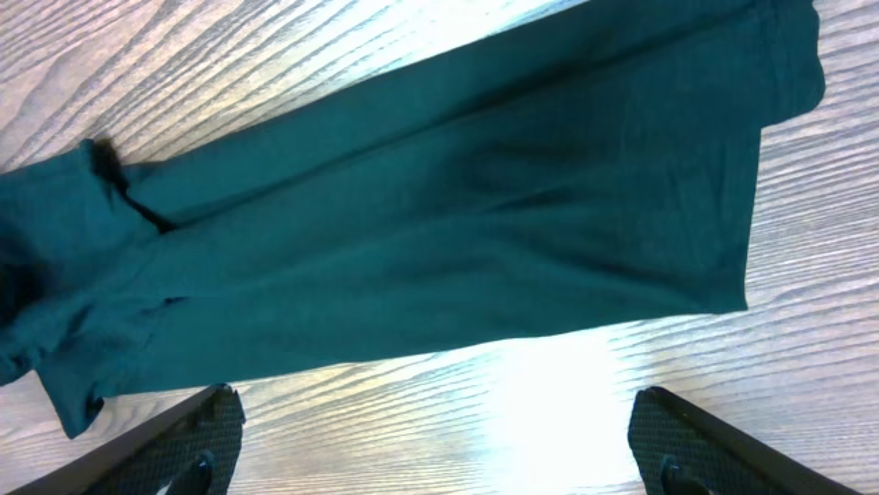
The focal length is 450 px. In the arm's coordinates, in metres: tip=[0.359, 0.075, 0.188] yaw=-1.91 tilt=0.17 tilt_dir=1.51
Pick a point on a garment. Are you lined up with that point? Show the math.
Garment: pixel (501, 197)
Spot straight below the gripper: (489, 158)
Offset right in the picture ≈ 0.009 m
Offset up in the picture ≈ -0.023 m
Picture right, in the arm's axes = (cos(yaw), sin(yaw)) = (cos(-1.91), sin(-1.91)) = (-0.333, -0.943)
Picture up, in the arm's axes = (-sin(yaw), cos(yaw)) = (0.943, -0.333)
Move = offset right · picture right + offset up · picture up = 0.009 · (-0.333, -0.943) + (-0.023) · (0.943, -0.333) = (-0.025, -0.001) m
Target = tip + move = (0.359, 0.075) + (-0.025, -0.001) = (0.334, 0.074) m
Length of the move = √((-0.025)² + (-0.001)²) = 0.025 m
Lined up (within 0.02 m)? 0.025 ≥ 0.02, so no
